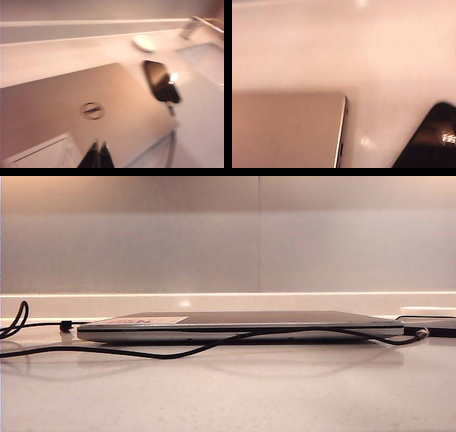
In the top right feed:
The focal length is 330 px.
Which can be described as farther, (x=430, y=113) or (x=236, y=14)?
(x=236, y=14)

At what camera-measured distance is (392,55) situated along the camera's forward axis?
0.411 meters

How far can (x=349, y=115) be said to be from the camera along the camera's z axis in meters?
0.398

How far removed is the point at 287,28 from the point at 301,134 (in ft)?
0.583

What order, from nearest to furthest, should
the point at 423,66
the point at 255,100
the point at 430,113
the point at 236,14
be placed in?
the point at 430,113
the point at 423,66
the point at 255,100
the point at 236,14

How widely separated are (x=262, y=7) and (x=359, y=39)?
0.593 ft

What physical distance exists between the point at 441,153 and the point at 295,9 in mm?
303

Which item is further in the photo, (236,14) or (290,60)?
(236,14)

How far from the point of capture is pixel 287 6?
0.510 m

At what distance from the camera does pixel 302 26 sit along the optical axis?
48.3 centimetres

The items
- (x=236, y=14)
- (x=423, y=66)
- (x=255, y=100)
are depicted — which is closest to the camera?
(x=423, y=66)

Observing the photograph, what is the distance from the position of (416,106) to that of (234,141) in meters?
0.221

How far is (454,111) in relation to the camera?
34.4cm

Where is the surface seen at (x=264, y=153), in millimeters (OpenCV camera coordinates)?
(-90, 79, 391)

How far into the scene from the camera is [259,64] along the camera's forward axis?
0.481 metres

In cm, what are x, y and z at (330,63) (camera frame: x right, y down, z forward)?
(-1.8, -2.7, 44.0)

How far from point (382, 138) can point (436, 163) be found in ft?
0.223

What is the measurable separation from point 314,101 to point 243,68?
0.485ft

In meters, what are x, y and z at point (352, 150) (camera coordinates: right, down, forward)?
(0.009, 0.076, 0.378)

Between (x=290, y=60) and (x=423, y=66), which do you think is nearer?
(x=423, y=66)

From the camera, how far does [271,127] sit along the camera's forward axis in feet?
1.323

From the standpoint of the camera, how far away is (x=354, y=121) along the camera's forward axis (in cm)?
39.2

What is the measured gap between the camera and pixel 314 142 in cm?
37.5
